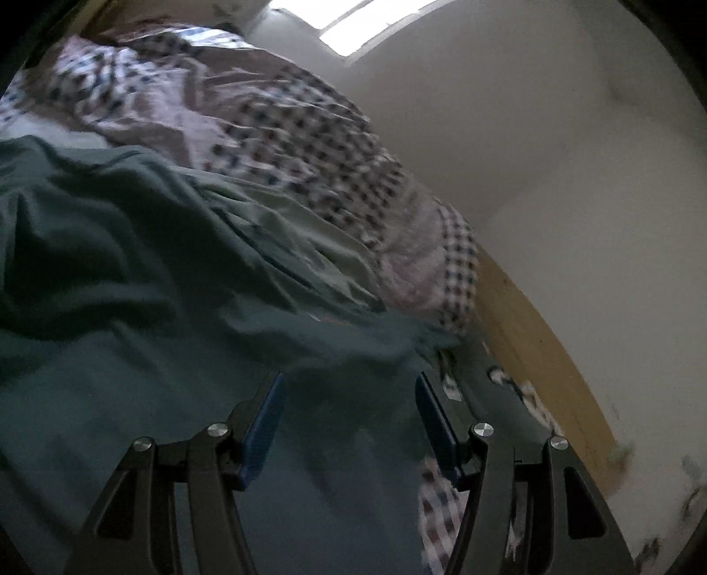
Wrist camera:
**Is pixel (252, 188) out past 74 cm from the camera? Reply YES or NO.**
NO.

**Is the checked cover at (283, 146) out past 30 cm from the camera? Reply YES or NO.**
YES.

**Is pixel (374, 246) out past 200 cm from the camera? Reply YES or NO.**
NO.

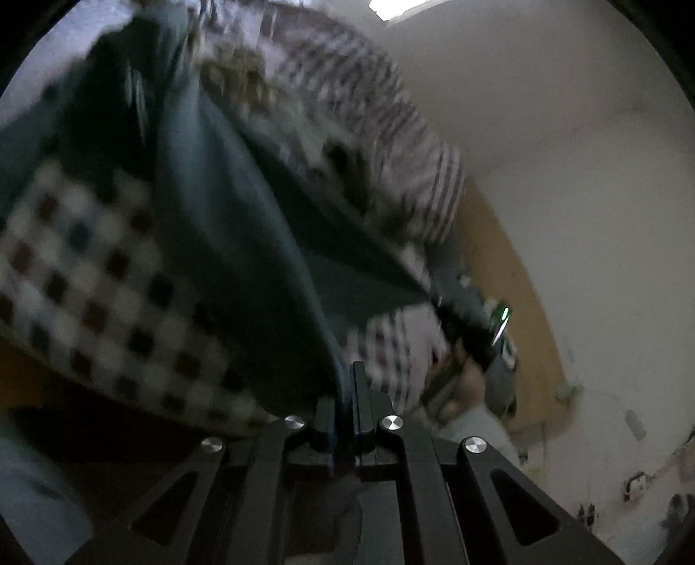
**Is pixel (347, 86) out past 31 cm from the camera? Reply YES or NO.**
YES.

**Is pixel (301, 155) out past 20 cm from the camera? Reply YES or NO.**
YES.

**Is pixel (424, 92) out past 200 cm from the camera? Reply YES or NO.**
NO.

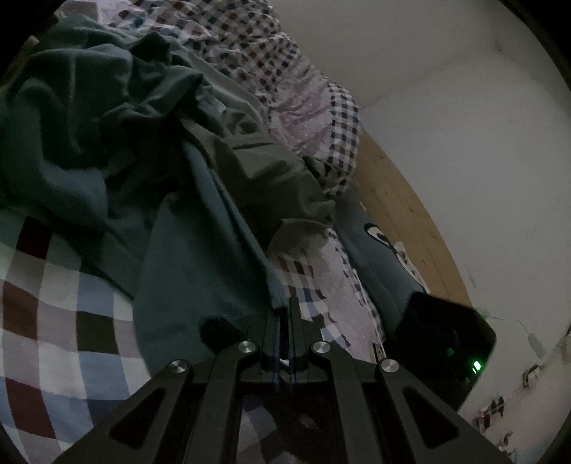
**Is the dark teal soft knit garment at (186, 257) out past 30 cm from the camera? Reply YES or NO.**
NO.

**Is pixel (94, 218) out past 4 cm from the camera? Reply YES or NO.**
YES.

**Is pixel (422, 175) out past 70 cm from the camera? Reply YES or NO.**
YES.

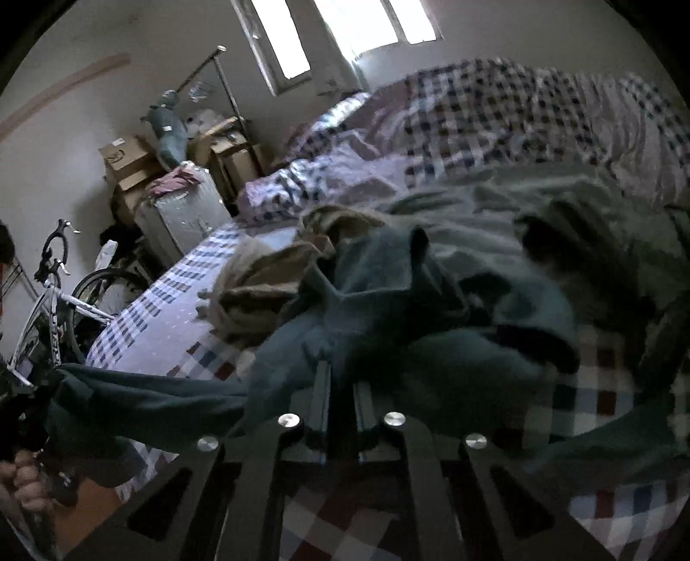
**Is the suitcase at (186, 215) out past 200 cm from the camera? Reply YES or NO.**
NO.

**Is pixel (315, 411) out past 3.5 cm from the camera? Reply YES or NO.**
YES.

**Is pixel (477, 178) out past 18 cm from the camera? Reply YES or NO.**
YES.

